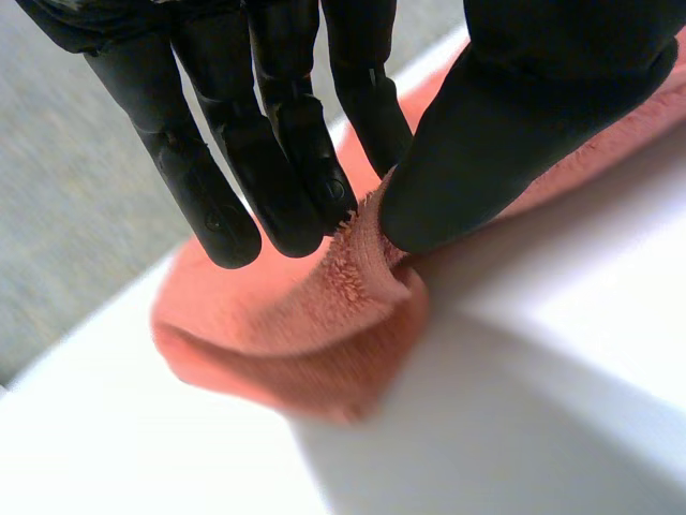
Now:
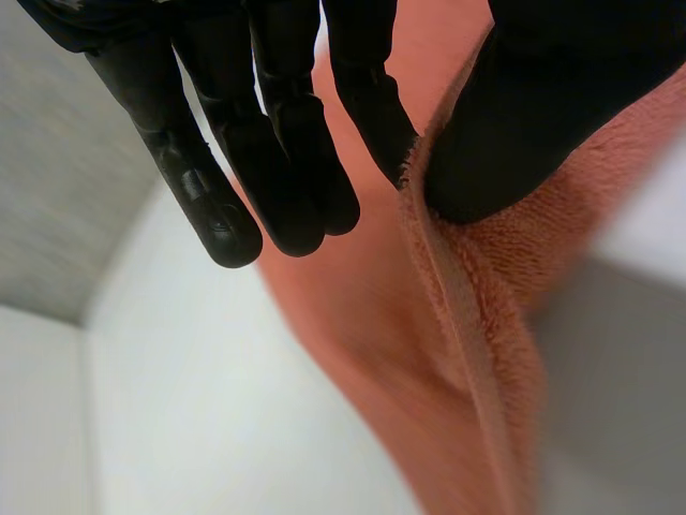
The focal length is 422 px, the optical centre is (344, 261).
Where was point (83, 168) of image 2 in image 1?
[82, 238]
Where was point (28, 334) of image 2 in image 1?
out of view
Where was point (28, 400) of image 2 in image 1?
out of view
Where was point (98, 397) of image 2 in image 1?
out of view
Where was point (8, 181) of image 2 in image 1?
[6, 230]
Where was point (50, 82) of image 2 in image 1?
[88, 158]
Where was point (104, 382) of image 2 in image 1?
out of view
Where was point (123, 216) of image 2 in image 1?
[102, 293]
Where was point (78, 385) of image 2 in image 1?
out of view
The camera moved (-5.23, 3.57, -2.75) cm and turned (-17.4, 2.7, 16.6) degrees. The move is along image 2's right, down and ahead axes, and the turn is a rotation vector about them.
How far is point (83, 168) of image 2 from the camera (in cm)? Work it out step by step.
In image 1: (82, 238)
Lens distortion: small
Without the rotation = (82, 238) rotated by (17.4, -2.7, -16.6) degrees = (29, 189)
Shift in x = 29 - 83 = -54 px
Pixels from centre = 29 - 344 = -315 px
Depth = (focal length · move right - pixels from centre · move ahead) / shift = (422 · (-5.23) - (-315) · (-2.75)) / (-54) = (-2207.06 - 866.25) / (-54) = -3073.31 / (-54) = 56.9 cm
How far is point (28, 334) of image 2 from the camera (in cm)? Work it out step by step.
In image 1: out of view, so can't triangulate
Estimated depth ≈ 53.3 cm
